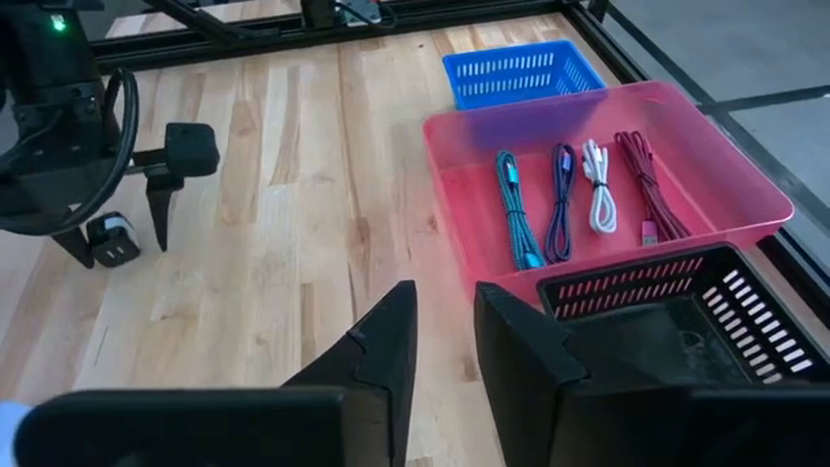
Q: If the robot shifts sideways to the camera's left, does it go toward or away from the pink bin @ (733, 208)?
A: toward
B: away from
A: B
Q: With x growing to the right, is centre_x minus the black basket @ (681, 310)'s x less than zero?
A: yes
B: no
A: A
